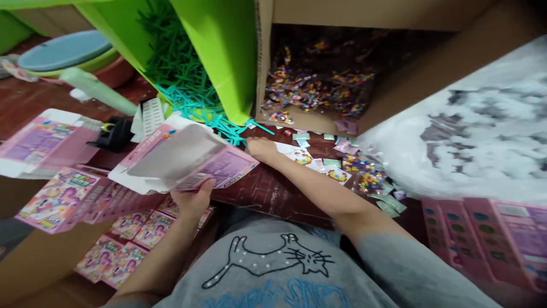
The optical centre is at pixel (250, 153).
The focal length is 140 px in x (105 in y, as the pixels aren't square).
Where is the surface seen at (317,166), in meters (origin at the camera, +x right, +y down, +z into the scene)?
(0.204, 0.052, 0.417)

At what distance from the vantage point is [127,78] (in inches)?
23.29

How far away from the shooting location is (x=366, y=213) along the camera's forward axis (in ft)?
0.759

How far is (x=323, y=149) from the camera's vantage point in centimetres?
44.5

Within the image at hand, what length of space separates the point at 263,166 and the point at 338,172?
0.227 metres

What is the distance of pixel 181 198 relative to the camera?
259mm

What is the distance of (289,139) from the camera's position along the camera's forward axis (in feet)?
1.515

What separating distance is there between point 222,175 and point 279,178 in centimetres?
19.7

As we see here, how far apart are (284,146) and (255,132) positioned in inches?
4.78

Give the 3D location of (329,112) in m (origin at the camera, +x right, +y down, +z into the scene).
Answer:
(0.277, -0.189, 0.481)

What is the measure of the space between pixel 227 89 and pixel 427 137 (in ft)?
2.291

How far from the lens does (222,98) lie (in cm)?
37.4

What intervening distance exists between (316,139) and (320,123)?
0.075 meters

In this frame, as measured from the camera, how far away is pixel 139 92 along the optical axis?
591 mm

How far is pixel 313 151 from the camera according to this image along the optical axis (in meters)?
0.444

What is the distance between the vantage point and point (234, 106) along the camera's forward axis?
440 mm

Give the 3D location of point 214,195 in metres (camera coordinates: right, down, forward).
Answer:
(-0.106, 0.164, 0.399)

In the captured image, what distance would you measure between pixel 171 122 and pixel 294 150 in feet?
1.313
